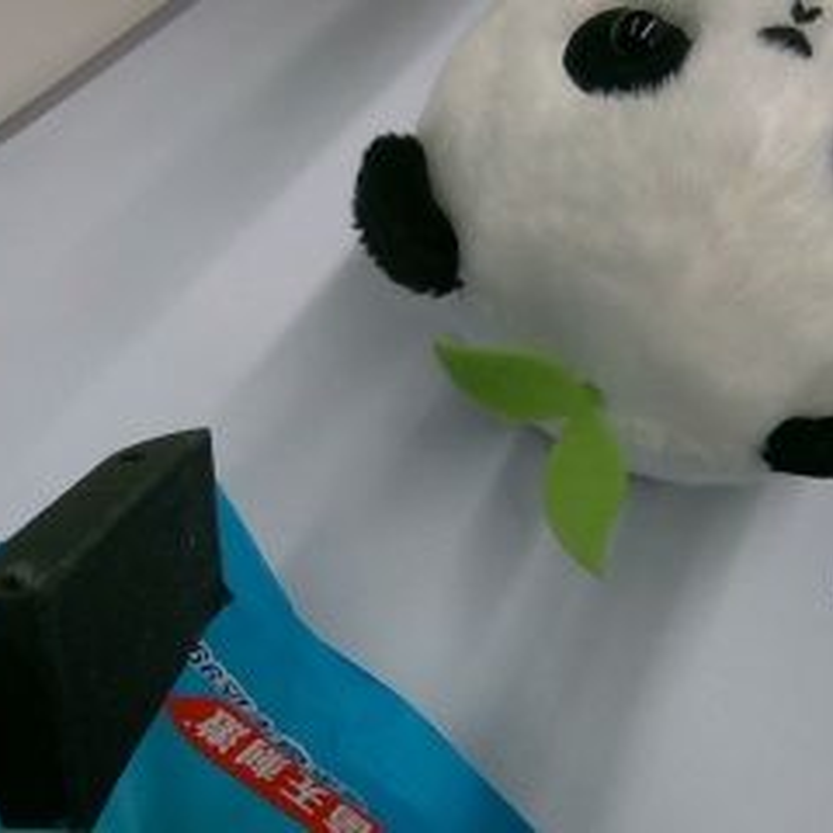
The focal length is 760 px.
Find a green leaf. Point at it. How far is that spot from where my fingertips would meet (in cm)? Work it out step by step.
Where the fingertips would meet: at (529, 466), depth ≈ 11.4 cm
Green leaf: at (584, 480), depth ≈ 15.2 cm
Ahead = object depth - fingertip depth = 15.2 - 11.4 = 3.8 cm
Right of the fingertips ≈ 1.4 cm
Down from the fingertips ≈ 0.5 cm
Distance = √(ahead² + right² + down²) = √(3.8² + 1.4² + 0.5²) = 4.1 cm
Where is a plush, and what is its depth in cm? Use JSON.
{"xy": [713, 196], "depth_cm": 12.8}
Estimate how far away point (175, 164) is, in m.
0.25
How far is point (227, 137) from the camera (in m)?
0.26
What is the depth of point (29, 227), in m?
0.23
